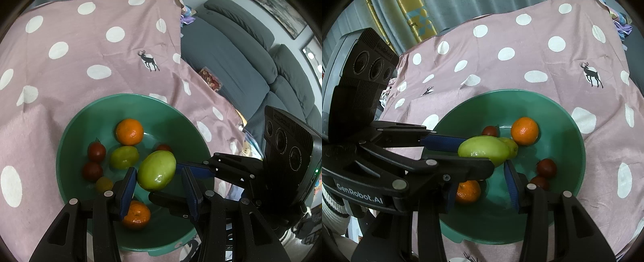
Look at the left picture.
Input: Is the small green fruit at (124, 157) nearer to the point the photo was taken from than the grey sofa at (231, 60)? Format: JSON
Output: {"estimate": true}
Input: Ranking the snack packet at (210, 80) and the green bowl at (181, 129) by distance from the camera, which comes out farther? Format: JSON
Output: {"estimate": "snack packet"}
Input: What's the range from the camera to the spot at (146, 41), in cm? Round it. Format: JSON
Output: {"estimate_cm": 36}
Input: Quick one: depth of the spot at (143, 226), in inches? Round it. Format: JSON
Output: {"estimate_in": 5}
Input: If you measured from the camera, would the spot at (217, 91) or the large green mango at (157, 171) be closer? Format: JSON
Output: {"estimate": "large green mango at (157, 171)"}
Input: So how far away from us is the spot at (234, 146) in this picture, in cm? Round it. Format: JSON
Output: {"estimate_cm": 41}
